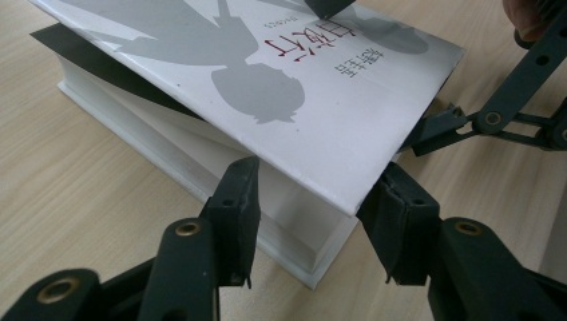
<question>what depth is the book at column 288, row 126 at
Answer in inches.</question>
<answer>3.0 in</answer>
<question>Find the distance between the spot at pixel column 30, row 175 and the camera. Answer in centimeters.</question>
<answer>16.7 cm</answer>
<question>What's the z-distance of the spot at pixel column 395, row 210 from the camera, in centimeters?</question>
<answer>7.1 cm</answer>
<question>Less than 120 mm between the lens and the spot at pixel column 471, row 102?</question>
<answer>Nope</answer>
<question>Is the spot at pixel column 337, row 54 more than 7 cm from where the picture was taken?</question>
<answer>Yep</answer>
